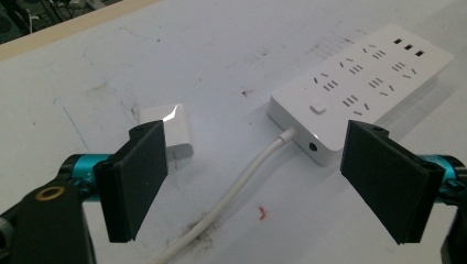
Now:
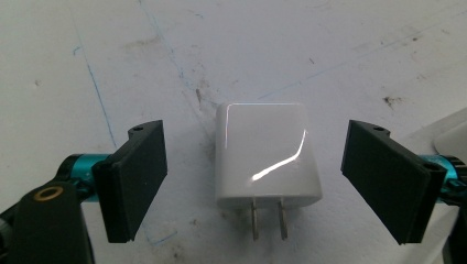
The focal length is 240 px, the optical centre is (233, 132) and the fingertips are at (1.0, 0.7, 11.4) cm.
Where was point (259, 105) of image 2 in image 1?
[158, 108]
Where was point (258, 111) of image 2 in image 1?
[158, 112]
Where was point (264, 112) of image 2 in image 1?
[161, 111]
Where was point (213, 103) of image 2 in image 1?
[141, 114]
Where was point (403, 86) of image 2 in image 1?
[254, 83]
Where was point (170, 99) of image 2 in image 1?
[116, 117]
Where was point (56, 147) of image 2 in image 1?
[52, 160]
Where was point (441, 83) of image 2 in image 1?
[277, 77]
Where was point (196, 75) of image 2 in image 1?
[130, 101]
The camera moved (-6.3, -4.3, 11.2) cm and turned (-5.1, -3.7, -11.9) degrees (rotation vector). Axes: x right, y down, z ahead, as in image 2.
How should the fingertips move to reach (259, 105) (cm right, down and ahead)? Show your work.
Match in image 1: (158, 108)
Lens distortion: small
Without the rotation = (158, 108) rotated by (5.1, 3.7, 11.9) degrees = (182, 73)
Shift in x = 182 - 259 = -77 px
Pixels from centre = 182 - 233 = -51 px
Depth = (focal length · move right - pixels from centre · move ahead) / shift = (240 · (-6.3) - (-51) · 11.2) / (-77) = (-1512 - (-571.2)) / (-77) = -940.8 / (-77) = 12.2 cm
Right of the camera = (x - centre x) · depth / focal length = (259 - 233) · 12.2 / 240 = 1.3 cm
Down from the camera = (y - centre y) · depth / focal length = (105 - 132) · 12.2 / 240 = -1.4 cm
Offset = (right, down, depth) - fingertips = (1.3, -1.4, 12.2) - (1.0, 0.7, 11.4) = (0.3, -2.1, 0.8) cm
Would the fingertips close on that exact spot? maybe
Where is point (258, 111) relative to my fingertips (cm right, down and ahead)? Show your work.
Match in image 1: (158, 112)
Lens distortion: small
Without the rotation = (158, 112) rotated by (5.1, 3.7, 11.9) degrees = (182, 77)
Shift in x = 182 - 258 = -76 px
Pixels from centre = 182 - 233 = -51 px
Depth = (focal length · move right - pixels from centre · move ahead) / shift = (240 · (-6.3) - (-51) · 11.2) / (-76) = (-1512 - (-571.2)) / (-76) = -940.8 / (-76) = 12.4 cm
Right of the camera = (x - centre x) · depth / focal length = (258 - 233) · 12.4 / 240 = 1.3 cm
Down from the camera = (y - centre y) · depth / focal length = (111 - 132) · 12.4 / 240 = -1.1 cm
Offset = (right, down, depth) - fingertips = (1.3, -1.1, 12.4) - (1.0, 0.7, 11.4) = (0.3, -1.8, 1.0) cm
Would the fingertips close on that exact spot? no
